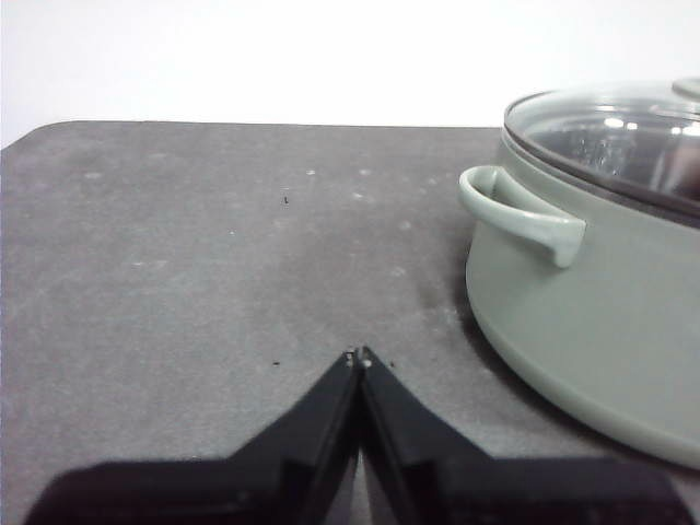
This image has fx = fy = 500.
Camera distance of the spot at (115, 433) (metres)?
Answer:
About 0.255 meters.
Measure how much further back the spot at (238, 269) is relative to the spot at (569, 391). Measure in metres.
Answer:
About 0.142 meters.
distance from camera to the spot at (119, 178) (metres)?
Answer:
About 0.538 meters.
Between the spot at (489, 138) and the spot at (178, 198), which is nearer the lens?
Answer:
The spot at (178, 198).
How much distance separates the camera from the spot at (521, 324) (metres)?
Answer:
About 0.267 meters.
